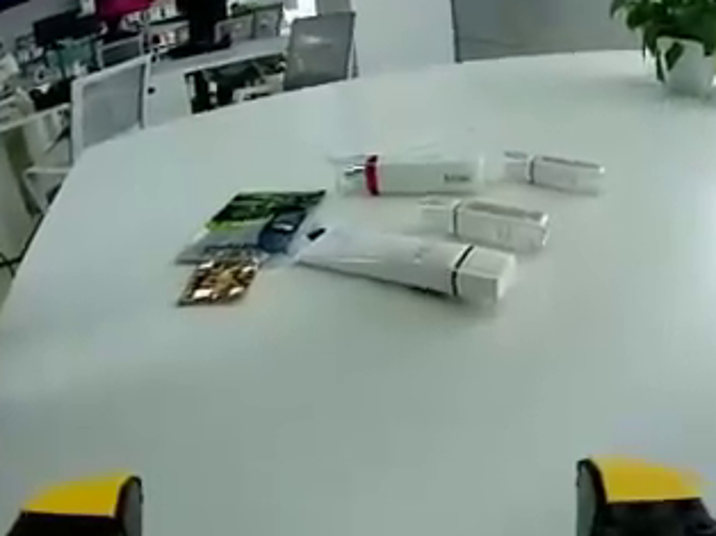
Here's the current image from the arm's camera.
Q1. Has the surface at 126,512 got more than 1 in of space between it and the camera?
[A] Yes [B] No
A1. [A]

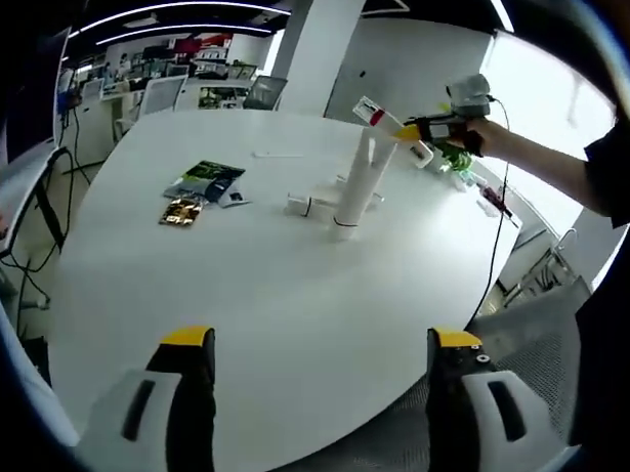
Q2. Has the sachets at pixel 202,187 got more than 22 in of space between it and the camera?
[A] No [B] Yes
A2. [A]

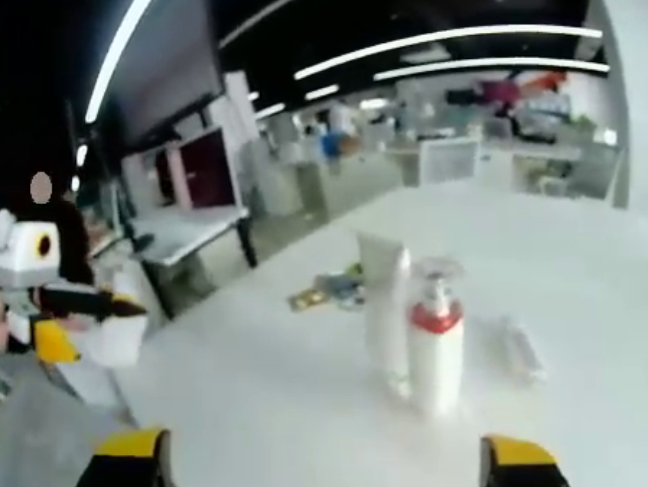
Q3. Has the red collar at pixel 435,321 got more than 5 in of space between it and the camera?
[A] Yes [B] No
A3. [A]

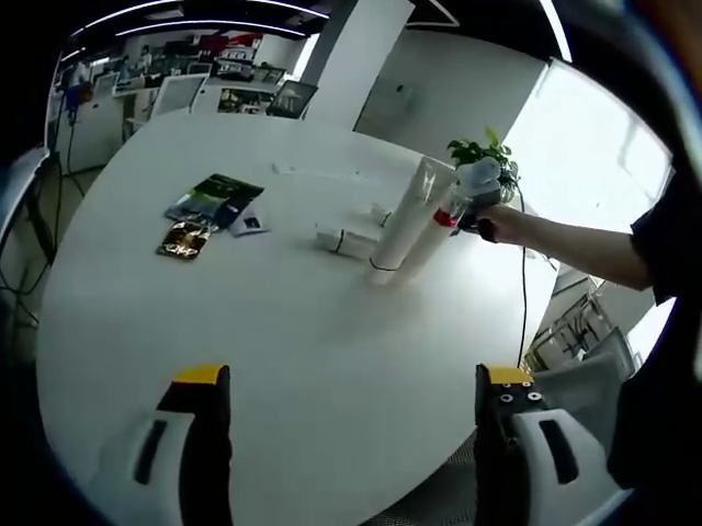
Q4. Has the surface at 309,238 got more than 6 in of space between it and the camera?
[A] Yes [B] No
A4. [A]

